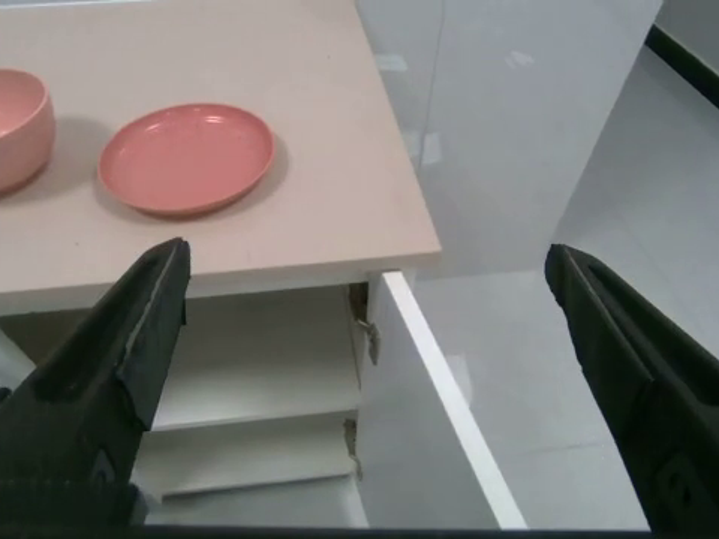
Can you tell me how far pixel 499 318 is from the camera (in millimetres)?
1290

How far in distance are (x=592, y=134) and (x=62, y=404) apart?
1.242m

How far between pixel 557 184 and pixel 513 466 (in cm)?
68.5

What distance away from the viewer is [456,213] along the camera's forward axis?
1.267m

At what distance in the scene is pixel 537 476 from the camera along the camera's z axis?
106.0 centimetres

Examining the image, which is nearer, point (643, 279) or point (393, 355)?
point (393, 355)

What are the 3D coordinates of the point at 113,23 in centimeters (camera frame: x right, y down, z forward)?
(-36.5, -36.5, 69.4)

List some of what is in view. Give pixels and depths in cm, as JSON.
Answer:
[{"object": "open cupboard shelves", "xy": [246, 373], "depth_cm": 73.7}]

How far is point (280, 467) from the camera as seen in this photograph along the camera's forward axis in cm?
92.0

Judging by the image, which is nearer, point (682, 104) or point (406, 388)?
point (406, 388)

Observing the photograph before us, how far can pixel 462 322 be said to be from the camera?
1.279 m

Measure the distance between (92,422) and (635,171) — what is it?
6.378ft

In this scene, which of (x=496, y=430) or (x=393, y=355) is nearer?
(x=393, y=355)

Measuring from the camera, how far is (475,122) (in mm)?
1058

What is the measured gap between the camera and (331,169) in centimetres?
48.3

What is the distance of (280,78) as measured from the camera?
0.602 metres

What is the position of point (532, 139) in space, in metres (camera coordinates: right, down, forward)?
(0.388, -0.293, 1.119)

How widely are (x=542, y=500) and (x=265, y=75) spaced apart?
979 millimetres
